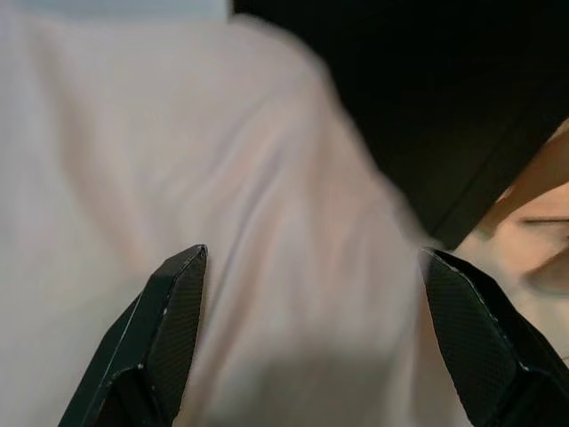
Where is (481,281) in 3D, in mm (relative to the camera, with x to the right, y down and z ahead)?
(47, 17, 86)

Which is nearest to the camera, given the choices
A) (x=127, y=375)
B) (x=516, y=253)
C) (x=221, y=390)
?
(x=127, y=375)

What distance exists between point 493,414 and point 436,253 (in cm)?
4.2

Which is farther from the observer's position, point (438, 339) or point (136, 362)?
point (438, 339)

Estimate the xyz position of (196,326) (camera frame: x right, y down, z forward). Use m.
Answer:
(-0.024, 0.032, 0.098)

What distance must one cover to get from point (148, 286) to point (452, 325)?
0.252 feet

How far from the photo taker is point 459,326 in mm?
89

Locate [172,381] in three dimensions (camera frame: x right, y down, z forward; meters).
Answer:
(-0.025, 0.038, 0.079)

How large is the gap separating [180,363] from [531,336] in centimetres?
7.5

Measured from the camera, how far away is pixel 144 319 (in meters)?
0.076

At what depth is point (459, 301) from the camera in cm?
9.0

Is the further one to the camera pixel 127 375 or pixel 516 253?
pixel 516 253

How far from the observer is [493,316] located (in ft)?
0.253

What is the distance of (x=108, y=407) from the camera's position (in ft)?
0.208

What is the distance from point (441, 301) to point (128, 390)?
0.261ft

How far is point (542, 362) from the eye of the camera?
6.8cm

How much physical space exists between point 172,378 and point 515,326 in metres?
0.074

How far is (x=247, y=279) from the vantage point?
11.5 cm

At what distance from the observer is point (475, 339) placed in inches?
3.24

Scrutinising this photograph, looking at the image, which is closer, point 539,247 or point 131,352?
point 131,352

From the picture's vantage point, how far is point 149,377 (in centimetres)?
6.9

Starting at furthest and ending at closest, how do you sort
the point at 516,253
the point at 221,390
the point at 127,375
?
1. the point at 516,253
2. the point at 221,390
3. the point at 127,375

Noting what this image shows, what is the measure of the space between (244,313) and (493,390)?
6.6 centimetres
